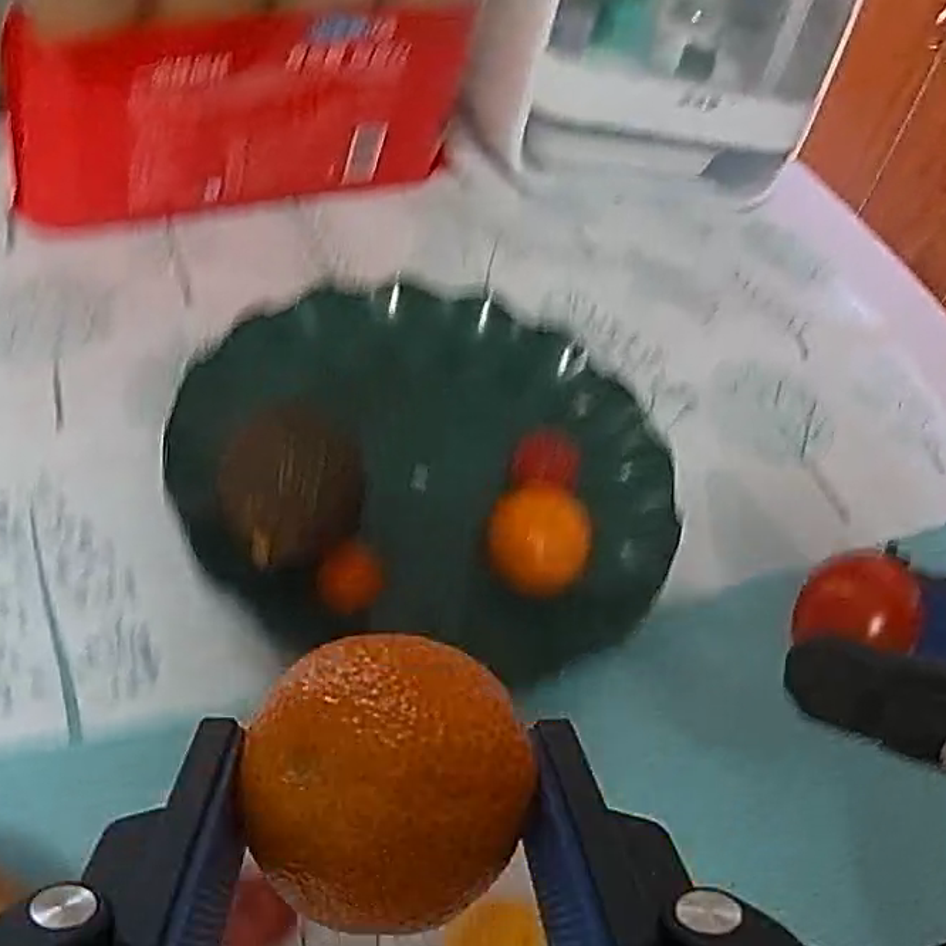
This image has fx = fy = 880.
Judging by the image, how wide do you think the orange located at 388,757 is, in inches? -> about 1.5 in
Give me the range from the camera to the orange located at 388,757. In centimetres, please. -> about 10.0 cm
